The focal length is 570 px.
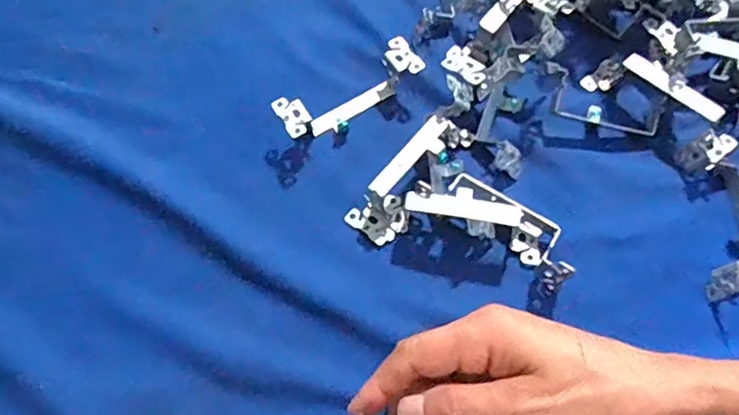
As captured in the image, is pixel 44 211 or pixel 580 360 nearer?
pixel 580 360

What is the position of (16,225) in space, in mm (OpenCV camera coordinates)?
(-241, 12, 393)

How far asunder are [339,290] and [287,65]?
0.605ft

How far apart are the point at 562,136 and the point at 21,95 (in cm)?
40.8

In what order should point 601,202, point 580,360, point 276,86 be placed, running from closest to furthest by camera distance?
point 580,360
point 601,202
point 276,86

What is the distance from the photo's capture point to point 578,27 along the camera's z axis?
42.7 cm

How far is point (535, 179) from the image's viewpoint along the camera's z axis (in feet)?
1.28

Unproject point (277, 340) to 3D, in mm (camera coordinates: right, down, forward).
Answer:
(-56, 81, 352)

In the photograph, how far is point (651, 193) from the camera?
383 millimetres

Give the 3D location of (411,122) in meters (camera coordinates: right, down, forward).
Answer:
(0.030, -0.062, 0.414)

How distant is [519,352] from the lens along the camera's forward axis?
0.866 feet

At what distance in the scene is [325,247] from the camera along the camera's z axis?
1.231 feet

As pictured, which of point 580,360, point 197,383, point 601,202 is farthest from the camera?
point 601,202

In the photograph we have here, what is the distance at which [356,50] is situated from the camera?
1.437 ft

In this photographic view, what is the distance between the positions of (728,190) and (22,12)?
549 millimetres

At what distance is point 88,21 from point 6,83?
8.0cm

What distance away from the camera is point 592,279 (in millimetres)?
365

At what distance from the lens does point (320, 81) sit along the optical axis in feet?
1.42

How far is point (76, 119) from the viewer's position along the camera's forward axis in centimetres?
43.0

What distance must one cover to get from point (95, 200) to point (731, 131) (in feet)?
1.46

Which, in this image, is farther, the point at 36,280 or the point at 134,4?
the point at 134,4

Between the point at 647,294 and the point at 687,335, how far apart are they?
3.1 centimetres

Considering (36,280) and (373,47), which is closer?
(36,280)
